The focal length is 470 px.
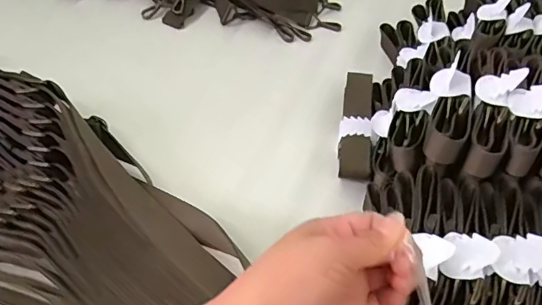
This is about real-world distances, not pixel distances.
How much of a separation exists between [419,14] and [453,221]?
44.0 cm

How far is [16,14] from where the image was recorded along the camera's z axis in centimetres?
78.8

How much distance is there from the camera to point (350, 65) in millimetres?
751

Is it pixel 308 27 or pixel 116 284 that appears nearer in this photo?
pixel 116 284

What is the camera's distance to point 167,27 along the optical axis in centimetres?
80.1

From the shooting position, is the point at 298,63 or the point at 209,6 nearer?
the point at 298,63

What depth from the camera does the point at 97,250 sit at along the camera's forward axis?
453mm

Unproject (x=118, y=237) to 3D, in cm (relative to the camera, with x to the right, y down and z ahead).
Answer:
(-14.7, 8.2, 45.3)

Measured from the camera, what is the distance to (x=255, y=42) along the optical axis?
0.802 m

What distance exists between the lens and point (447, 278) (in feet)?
1.327

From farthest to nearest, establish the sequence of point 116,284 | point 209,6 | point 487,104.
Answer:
point 209,6, point 487,104, point 116,284

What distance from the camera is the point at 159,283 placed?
0.431 metres

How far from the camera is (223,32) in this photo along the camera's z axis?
81.2 centimetres

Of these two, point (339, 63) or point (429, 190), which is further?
point (339, 63)

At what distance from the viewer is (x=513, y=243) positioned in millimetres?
421

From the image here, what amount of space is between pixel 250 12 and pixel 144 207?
46.5 centimetres

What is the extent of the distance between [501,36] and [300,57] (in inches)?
11.69

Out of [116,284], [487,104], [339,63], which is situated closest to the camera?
[116,284]

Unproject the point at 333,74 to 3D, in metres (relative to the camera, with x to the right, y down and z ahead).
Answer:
(0.098, -0.121, 0.728)

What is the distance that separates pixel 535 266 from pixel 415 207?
11.1cm

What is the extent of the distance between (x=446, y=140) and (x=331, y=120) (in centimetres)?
20.0

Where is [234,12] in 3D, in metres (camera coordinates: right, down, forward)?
(-0.064, -0.242, 0.809)

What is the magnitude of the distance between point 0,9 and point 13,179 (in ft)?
1.437
